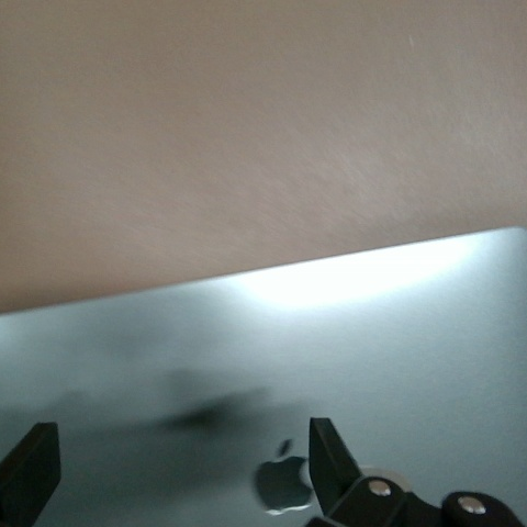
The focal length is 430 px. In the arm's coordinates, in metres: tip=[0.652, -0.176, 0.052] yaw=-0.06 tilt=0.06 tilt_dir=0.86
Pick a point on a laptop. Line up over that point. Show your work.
Laptop: at (181, 390)
Going straight down, the gripper lands at: (189, 385)
Gap right in the picture: about -0.004 m
Gap up in the picture: about -0.002 m
Picture right, in the arm's axes = (cos(yaw), sin(yaw)) = (cos(-0.06), sin(-0.06)) = (0.998, -0.060)
Picture up, in the arm's axes = (-sin(yaw), cos(yaw)) = (0.060, 0.998)
Move = gap right * picture right + gap up * picture up = -0.004 * (0.998, -0.060) + (-0.002) * (0.060, 0.998) = (-0.004, -0.002) m
Goal = tip + move = (0.652, -0.176) + (-0.004, -0.002) = (0.648, -0.178) m
Distance to move = sqrt((-0.004)^2 + (-0.002)^2) = 0.004 m
Lined up to begin with (within 0.02 m)? 0.004 < 0.02, so yes
